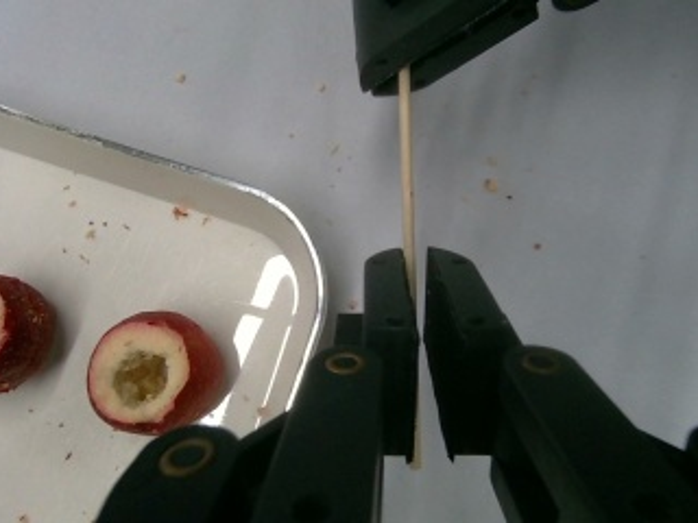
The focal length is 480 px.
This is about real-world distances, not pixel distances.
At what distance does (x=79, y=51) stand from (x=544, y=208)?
0.155m

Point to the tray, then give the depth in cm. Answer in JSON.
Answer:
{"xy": [265, 214], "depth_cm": 13.1}

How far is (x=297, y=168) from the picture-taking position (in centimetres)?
14.6

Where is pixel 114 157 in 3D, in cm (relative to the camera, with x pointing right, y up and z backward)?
(-6.4, 2.9, -13.2)

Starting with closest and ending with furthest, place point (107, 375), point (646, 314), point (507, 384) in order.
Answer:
point (507, 384) → point (107, 375) → point (646, 314)

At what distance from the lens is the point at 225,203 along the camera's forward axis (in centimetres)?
13.4

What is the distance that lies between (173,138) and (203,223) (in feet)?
0.100

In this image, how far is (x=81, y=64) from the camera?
154 millimetres

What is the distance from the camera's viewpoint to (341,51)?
0.499 ft

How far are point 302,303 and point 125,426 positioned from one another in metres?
0.053

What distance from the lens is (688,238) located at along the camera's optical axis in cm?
13.9

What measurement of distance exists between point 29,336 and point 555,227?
14.8 centimetres

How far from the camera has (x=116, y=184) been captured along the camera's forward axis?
0.143m

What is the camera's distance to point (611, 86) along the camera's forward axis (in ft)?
0.483

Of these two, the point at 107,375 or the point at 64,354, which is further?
the point at 64,354

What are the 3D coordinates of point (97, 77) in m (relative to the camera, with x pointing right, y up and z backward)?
(-0.080, 0.059, -0.153)

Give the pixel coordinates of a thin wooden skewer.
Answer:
[406, 164]

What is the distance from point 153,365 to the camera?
11.9 cm

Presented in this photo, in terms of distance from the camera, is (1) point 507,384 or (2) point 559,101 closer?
(1) point 507,384
